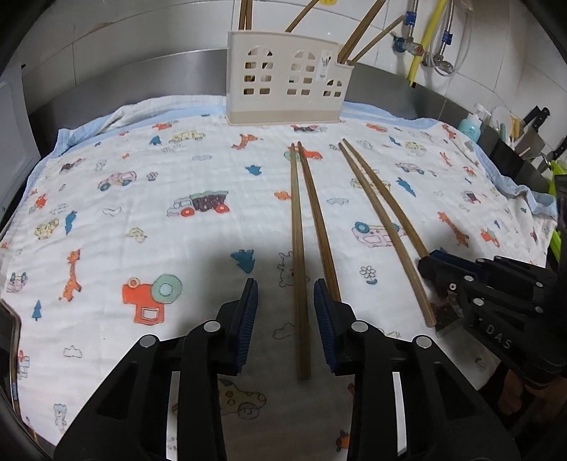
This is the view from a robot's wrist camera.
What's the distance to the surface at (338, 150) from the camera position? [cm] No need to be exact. 26 cm
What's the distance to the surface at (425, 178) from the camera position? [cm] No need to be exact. 26 cm
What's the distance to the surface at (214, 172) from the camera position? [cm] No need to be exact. 20 cm
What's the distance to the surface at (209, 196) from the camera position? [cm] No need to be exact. 18 cm
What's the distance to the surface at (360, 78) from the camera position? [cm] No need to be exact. 38 cm
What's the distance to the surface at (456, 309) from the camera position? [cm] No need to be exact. 13 cm
